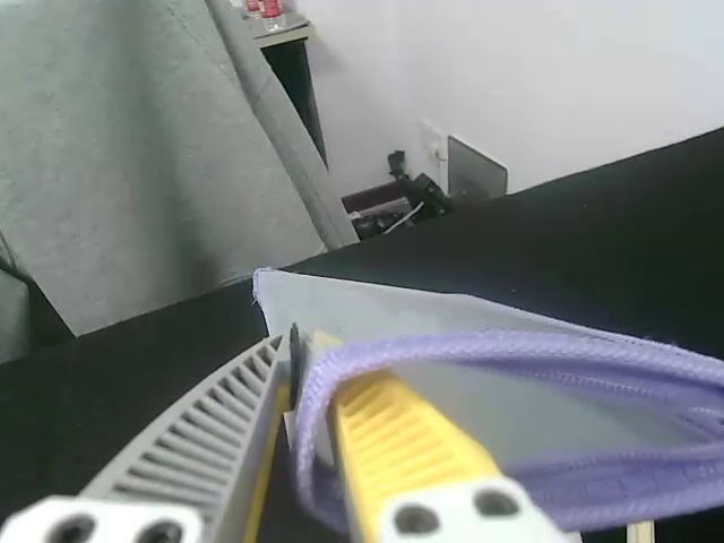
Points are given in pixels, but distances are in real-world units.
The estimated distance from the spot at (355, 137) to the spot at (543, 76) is 81.0 centimetres.
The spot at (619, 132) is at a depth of 89.4 centimetres.
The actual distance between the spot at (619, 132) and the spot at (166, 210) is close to 75.8 centimetres.
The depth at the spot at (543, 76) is 102.7 centimetres.
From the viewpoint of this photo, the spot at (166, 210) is 60.4 centimetres away.
